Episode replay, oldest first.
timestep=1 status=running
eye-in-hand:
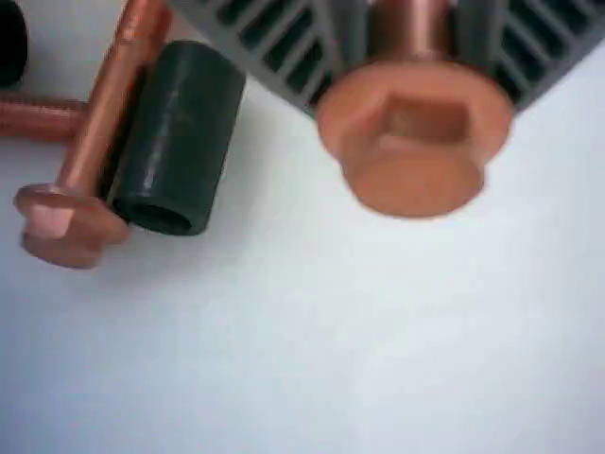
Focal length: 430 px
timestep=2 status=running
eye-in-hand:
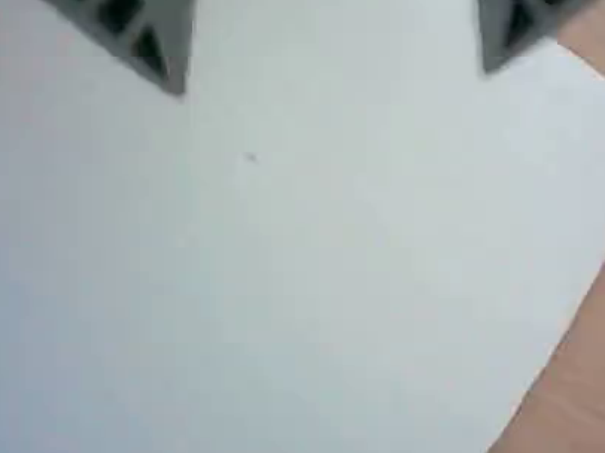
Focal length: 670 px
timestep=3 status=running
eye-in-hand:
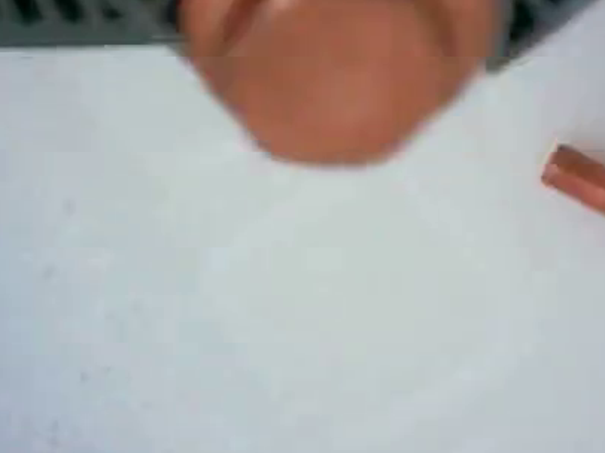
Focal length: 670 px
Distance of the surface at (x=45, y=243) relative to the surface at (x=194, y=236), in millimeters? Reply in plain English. Roughly 63 mm in a straight line.
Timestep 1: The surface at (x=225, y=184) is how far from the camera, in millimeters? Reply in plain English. It's 184 mm away.
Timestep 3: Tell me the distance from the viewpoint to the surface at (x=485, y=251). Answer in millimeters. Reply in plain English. Around 307 mm.
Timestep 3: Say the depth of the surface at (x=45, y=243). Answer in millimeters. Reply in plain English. It's roughly 277 mm from the lens.
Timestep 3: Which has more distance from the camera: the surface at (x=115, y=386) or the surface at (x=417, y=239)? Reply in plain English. Probably the surface at (x=417, y=239).
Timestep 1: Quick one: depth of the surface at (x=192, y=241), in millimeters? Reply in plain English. It's about 193 mm away.
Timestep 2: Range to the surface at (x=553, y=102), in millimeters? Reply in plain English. The depth is 196 mm.
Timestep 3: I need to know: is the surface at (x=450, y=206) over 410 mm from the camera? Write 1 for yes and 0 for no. 0
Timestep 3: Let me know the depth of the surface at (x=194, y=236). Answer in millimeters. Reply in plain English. The depth is 289 mm.
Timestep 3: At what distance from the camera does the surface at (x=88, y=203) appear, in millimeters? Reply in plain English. The depth is 288 mm.
